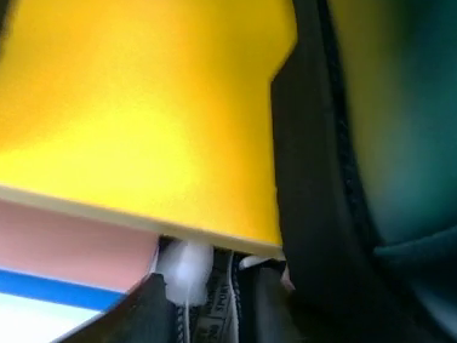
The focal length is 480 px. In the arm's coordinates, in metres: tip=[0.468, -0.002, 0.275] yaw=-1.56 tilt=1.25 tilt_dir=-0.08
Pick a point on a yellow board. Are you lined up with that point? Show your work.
Yellow board: at (123, 98)
Where the gripper would land if lowered vertically: (212, 282)
Gap right in the picture ≈ -0.032 m
Gap up in the picture ≈ 0.039 m
Picture right, in the arm's axes = (cos(yaw), sin(yaw)) = (cos(-1.56), sin(-1.56)) = (0.011, -1.000)
Picture up, in the arm's axes = (-sin(yaw), cos(yaw)) = (1.000, 0.011)
Move = gap right × picture right + gap up × picture up = -0.032 × (0.011, -1.000) + 0.039 × (1.000, 0.011) = (0.039, 0.032) m
Goal = tip + move = (0.468, -0.002) + (0.039, 0.032) = (0.507, 0.030) m
Length of the move = √(0.039² + 0.032²) = 0.050 m
Lined up (within 0.02 m)? 0.050 ≥ 0.02, so no
